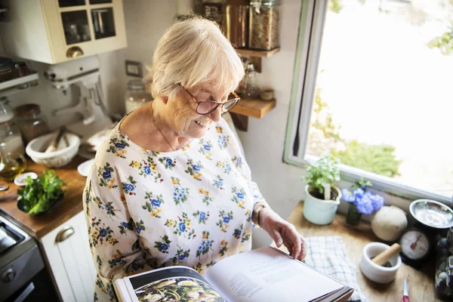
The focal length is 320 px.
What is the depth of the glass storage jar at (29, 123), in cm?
150.3
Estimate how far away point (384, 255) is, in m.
1.09
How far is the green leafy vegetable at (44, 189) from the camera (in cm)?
119.4
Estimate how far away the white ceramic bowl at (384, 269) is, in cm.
106.4
